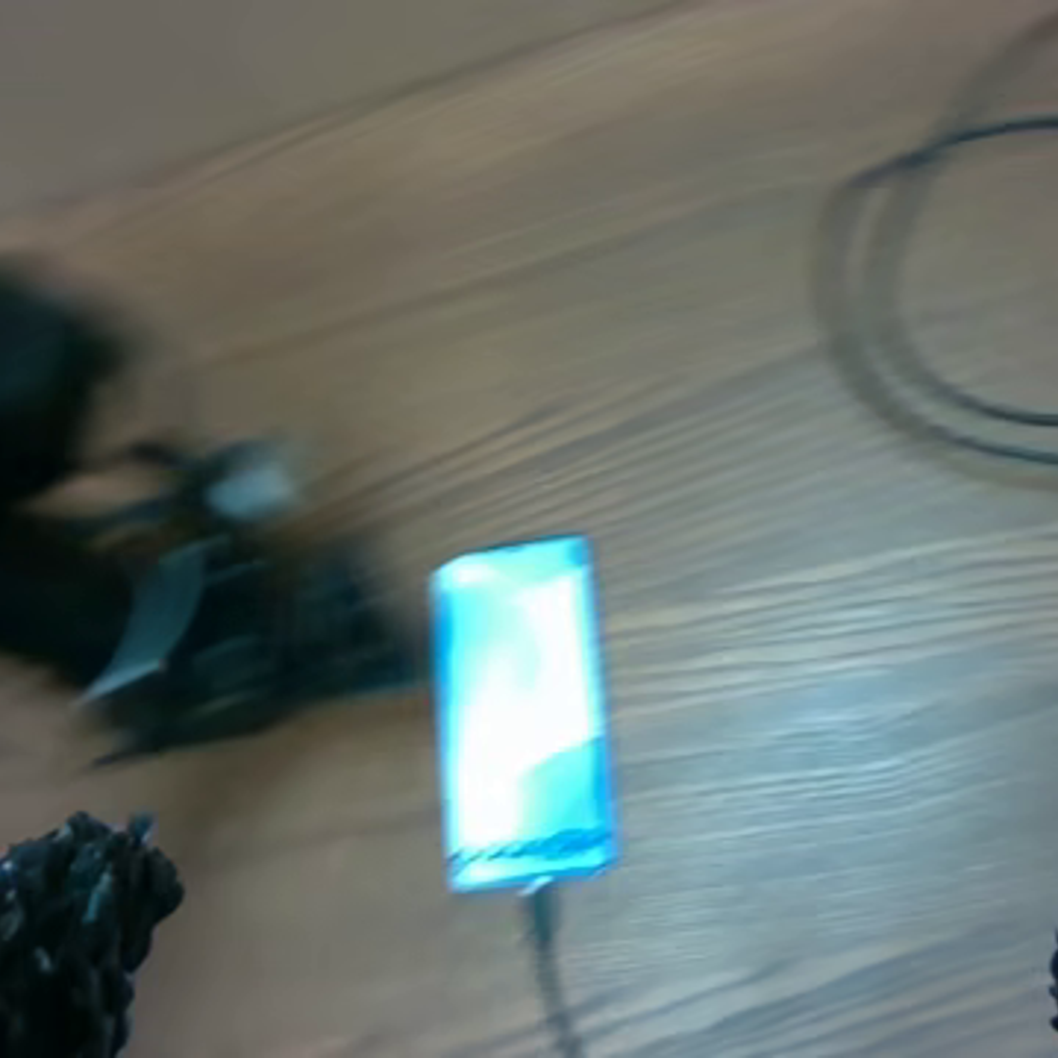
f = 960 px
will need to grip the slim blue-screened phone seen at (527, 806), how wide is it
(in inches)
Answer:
approximately 3 inches
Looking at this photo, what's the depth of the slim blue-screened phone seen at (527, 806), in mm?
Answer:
approximately 442 millimeters
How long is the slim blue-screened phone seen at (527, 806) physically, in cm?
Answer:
approximately 16 centimeters
